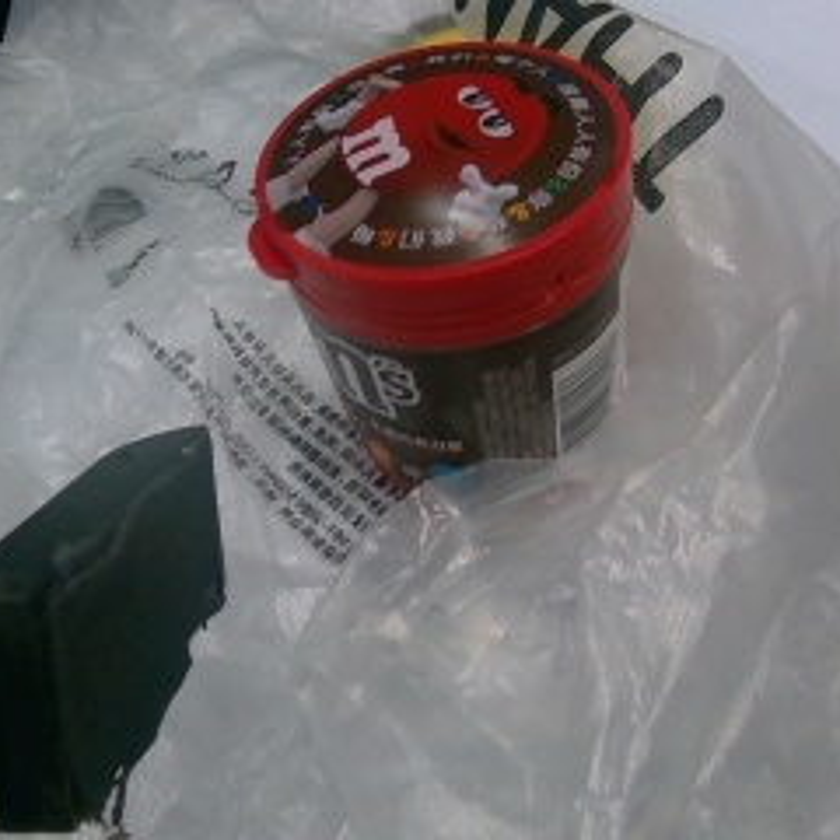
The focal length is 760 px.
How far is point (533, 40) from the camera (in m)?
0.191
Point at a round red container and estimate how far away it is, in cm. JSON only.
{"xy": [442, 229], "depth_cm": 11.3}
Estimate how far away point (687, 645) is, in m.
0.116
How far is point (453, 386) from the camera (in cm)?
12.9
